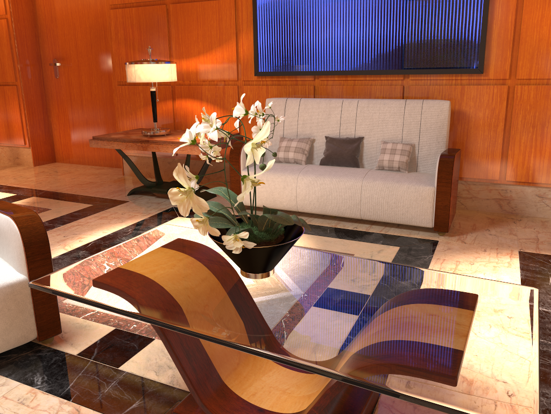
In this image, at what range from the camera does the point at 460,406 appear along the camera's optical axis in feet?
3.32

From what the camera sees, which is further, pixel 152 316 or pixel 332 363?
pixel 152 316

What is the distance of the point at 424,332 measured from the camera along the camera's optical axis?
129cm

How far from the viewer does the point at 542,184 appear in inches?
148

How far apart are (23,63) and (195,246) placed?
17.3 ft

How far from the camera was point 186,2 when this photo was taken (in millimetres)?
4736

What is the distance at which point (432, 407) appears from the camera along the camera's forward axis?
102 centimetres

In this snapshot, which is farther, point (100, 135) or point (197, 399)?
point (100, 135)

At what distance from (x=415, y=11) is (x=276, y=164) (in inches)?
65.3

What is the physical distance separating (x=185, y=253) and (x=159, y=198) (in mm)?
2820

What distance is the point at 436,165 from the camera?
3.73 metres

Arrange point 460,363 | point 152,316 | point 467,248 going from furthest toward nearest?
point 467,248, point 152,316, point 460,363

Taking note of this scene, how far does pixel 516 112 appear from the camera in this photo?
3706 mm

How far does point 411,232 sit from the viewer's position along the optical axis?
3.55 metres

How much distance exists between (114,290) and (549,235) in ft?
10.2

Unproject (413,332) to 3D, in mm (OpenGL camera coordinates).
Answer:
(376, -392, -1298)

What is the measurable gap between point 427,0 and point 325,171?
5.10 feet

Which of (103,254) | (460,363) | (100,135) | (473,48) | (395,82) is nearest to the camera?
(460,363)

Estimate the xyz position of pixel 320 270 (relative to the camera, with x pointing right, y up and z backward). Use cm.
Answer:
(16, -29, -171)

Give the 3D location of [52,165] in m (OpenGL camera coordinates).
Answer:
(-2.96, 0.29, -6.32)

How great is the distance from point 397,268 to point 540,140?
103 inches

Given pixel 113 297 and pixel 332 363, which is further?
pixel 113 297

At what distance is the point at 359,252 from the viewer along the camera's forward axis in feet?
10.4
